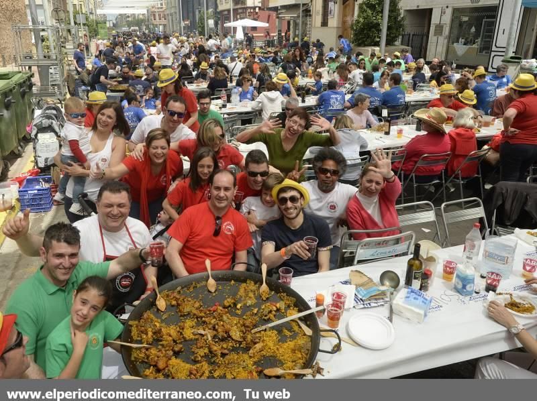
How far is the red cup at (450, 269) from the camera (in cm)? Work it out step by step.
Edge pixels: (450, 259), (447, 281)
Real size ≈ 16.5 cm
Size in the image = √((450 − 447)² + (281 − 259)²) = 22 px
Focal length ≈ 400 px
Distance = focal length × real size ÷ size in the image = 400 × 16.5 ÷ 22 = 300.0 cm
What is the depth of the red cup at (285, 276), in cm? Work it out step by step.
Edge pixels: (285, 266), (285, 284)
Real size ≈ 12.8 cm
Size in the image = 284 − 266 = 18 px
Distance = focal length × real size ÷ size in the image = 400 × 12.8 ÷ 18 = 284.4 cm
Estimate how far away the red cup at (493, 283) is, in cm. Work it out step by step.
Edge pixels: (493, 271), (493, 292)
Real size ≈ 14.8 cm
Size in the image = 292 − 271 = 21 px
Distance = focal length × real size ÷ size in the image = 400 × 14.8 ÷ 21 = 281.9 cm
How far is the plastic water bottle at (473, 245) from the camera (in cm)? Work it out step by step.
Edge pixels: (476, 222), (468, 263)
Real size ≈ 33.6 cm
Size in the image = √((476 − 468)² + (263 − 222)²) = 42 px
Distance = focal length × real size ÷ size in the image = 400 × 33.6 ÷ 42 = 320.0 cm
